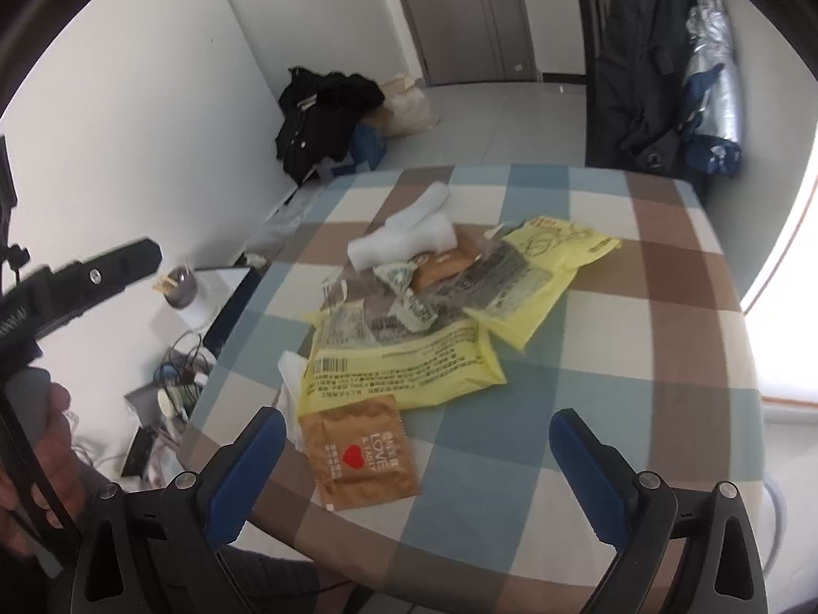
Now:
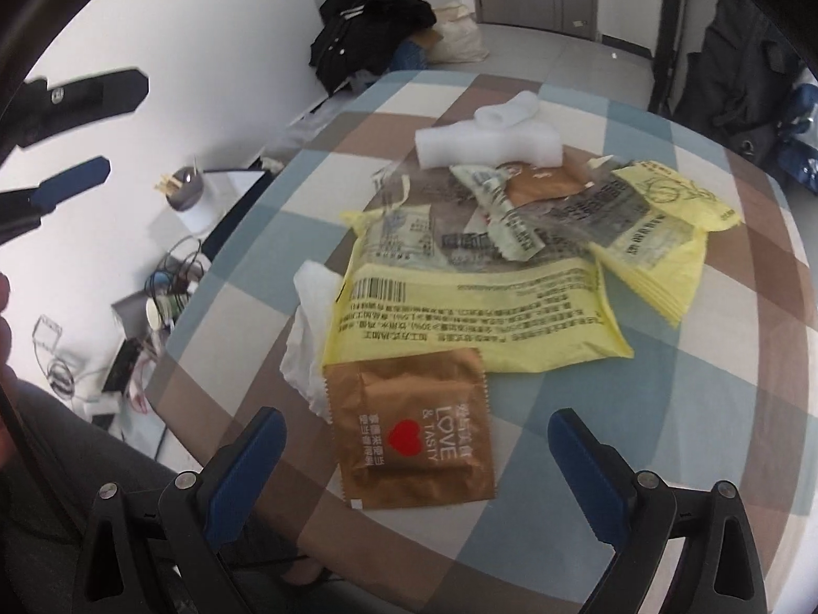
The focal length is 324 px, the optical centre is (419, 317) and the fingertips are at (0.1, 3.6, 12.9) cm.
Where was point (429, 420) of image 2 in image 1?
[367, 443]
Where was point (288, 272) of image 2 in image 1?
[273, 361]
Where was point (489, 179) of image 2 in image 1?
[396, 275]
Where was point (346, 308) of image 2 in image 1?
[310, 379]
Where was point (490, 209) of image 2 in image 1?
[401, 296]
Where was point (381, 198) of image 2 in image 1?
[328, 301]
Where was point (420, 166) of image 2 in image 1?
[355, 269]
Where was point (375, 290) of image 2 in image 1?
[327, 366]
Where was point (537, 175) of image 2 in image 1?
[439, 260]
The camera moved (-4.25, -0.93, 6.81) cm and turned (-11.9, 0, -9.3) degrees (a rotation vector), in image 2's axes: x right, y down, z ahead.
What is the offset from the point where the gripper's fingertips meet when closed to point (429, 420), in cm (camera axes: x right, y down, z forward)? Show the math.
Same point in image 1: (367, 443)
Lens distortion: too large to triangulate
Estimated depth ≈ 11.8 cm
Right of the camera ≈ 0.4 cm
Down from the camera ≈ 3.9 cm
From the fingertips = (right, down, depth) − fingertips = (0.4, 3.9, 11.8) − (0.1, 3.6, 12.9) = (0.3, 0.3, -1.1) cm
Between the fingers? yes
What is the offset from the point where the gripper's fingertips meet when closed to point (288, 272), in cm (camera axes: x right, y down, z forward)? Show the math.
Same point in image 1: (273, 361)
Lens distortion: too large to triangulate
Estimated depth ≈ 17.4 cm
Right of the camera ≈ -7.5 cm
Down from the camera ≈ -2.6 cm
From the fingertips = (right, down, depth) − fingertips = (-7.5, -2.6, 17.4) − (0.1, 3.6, 12.9) = (-7.6, -6.2, 4.5) cm
Between the fingers? no
